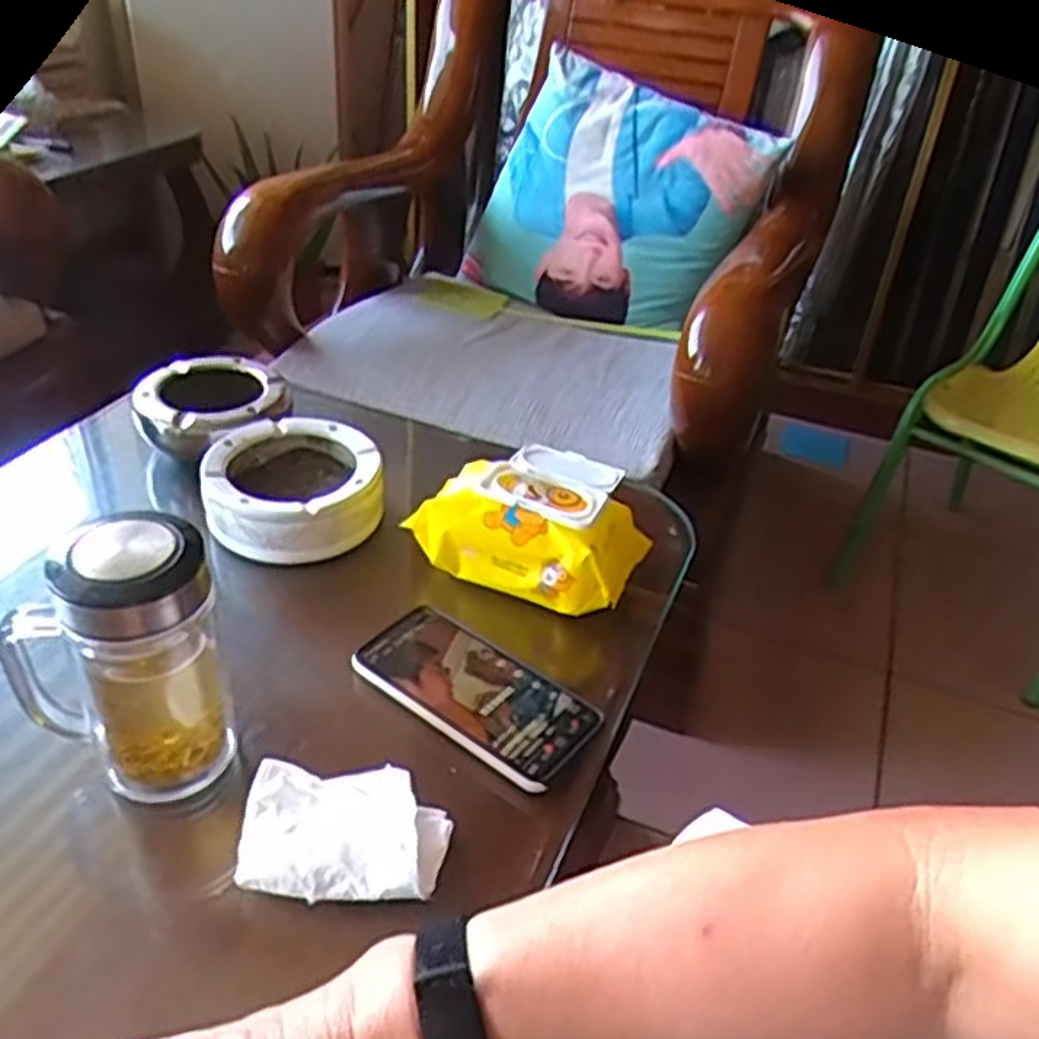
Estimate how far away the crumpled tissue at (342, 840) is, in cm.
50.5
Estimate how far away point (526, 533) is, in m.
0.689
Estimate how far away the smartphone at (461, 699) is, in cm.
61.1
